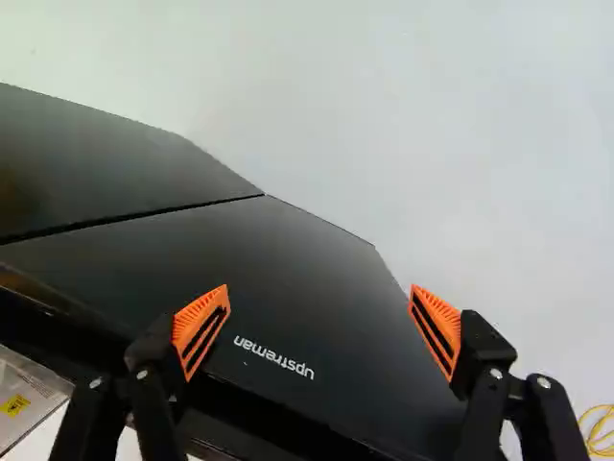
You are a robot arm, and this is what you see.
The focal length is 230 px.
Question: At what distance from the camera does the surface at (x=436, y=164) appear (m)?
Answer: Roughly 0.825 metres.

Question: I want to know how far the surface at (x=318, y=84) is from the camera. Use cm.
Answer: Somewhere near 79.4 centimetres.

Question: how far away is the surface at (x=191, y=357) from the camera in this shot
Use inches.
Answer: About 5.2 inches.

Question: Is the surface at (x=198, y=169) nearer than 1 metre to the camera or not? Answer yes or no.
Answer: yes

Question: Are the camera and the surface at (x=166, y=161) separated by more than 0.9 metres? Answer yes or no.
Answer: no

